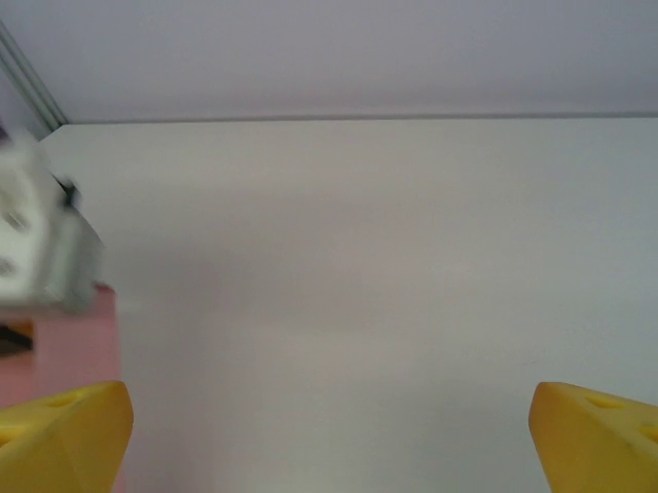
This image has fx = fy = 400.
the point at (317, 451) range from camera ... 28 centimeters
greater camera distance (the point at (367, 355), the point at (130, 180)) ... the point at (130, 180)
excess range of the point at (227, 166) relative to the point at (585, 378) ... 28 centimeters
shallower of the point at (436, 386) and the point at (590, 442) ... the point at (590, 442)
